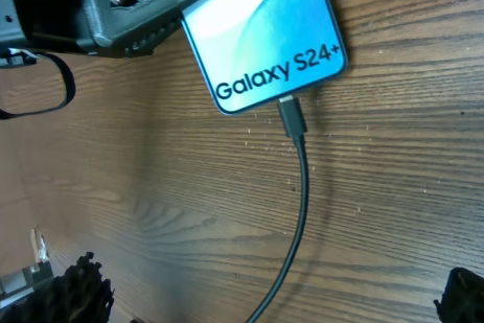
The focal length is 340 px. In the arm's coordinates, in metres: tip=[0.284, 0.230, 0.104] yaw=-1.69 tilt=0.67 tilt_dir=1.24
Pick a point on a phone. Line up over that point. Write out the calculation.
Phone: at (261, 30)
Where the gripper would land: (414, 175)
Gap right in the image ≈ -0.078 m
Gap up in the image ≈ 0.074 m
Image right, in the arm's axes = (cos(yaw), sin(yaw)) = (cos(-1.69), sin(-1.69)) = (-0.119, -0.993)
Image up, in the arm's axes = (-sin(yaw), cos(yaw)) = (0.993, -0.119)
Move = gap right × image right + gap up × image up = -0.078 × (-0.119, -0.993) + 0.074 × (0.993, -0.119) = (0.083, 0.069) m
Target = tip + move = (0.284, 0.230) + (0.083, 0.069) = (0.367, 0.299) m
Distance to move = √(0.083² + 0.069²) = 0.108 m
Lined up before the move (within 0.02 m)? 0.108 ≥ 0.02, so no
